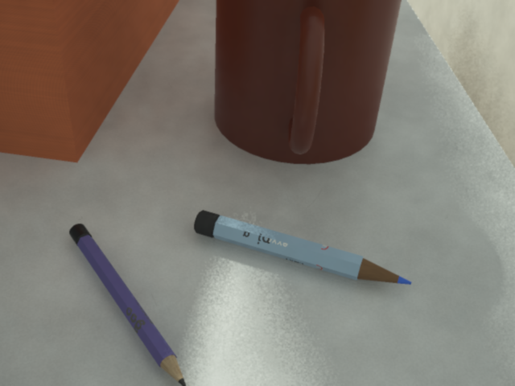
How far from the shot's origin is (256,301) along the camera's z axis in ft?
0.810

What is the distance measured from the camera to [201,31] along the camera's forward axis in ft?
1.418

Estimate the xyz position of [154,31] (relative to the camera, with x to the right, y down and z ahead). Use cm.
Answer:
(-6.8, -10.6, 41.5)

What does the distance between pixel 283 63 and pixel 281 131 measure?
36 millimetres

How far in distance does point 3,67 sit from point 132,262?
4.21 inches

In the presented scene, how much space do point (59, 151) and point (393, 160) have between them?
0.549 feet

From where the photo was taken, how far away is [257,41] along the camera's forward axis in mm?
285

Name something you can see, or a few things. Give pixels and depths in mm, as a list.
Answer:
- mug (271,75): 291 mm

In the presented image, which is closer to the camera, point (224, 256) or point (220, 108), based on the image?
point (224, 256)

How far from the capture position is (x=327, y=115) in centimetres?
30.3

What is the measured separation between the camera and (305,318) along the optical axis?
9.51 inches

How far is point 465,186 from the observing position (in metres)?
0.313

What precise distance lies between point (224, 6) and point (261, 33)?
0.026 metres

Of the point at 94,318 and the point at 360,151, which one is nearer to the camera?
the point at 94,318

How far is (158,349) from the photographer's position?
0.718 feet

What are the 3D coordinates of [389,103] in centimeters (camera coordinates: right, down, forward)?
(7.7, -5.3, 37.1)

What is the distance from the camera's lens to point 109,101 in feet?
1.130

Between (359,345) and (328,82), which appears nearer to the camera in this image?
(359,345)
